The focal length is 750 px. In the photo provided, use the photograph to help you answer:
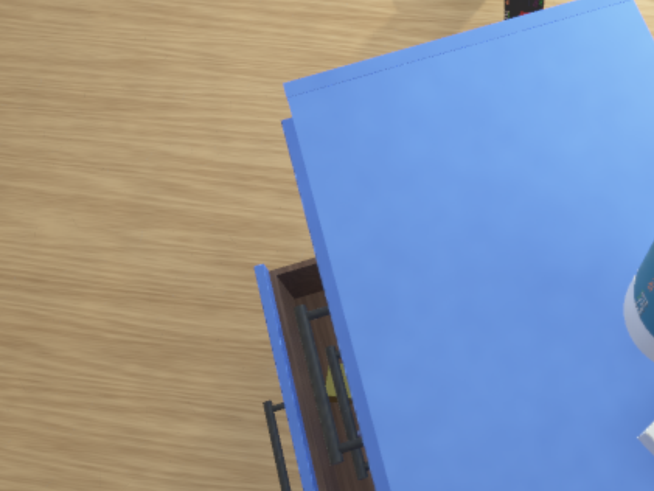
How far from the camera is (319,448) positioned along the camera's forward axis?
0.849 meters

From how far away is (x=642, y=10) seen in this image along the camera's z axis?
124.9cm

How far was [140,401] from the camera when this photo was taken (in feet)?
3.793

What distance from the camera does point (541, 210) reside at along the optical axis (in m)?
0.560

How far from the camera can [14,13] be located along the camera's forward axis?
1498 millimetres

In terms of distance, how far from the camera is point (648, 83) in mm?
584

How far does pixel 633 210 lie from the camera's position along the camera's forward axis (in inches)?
21.47

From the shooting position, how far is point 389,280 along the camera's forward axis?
56.3 cm

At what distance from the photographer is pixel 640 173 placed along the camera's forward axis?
0.556 meters
